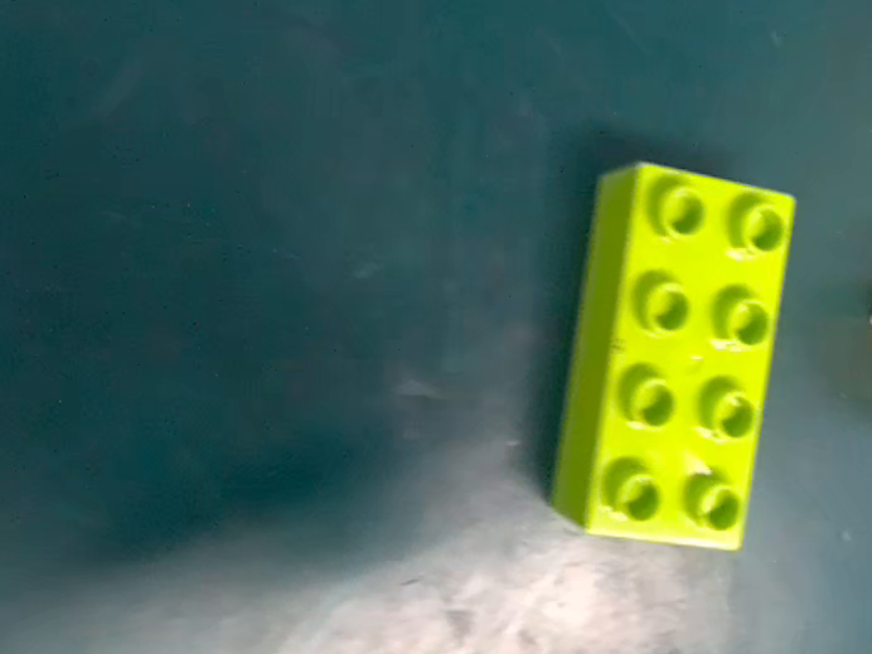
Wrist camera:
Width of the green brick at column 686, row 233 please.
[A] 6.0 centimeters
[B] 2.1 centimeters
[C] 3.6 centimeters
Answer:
C
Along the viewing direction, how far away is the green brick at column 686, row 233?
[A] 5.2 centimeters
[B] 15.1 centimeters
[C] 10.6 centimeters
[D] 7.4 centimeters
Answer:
B
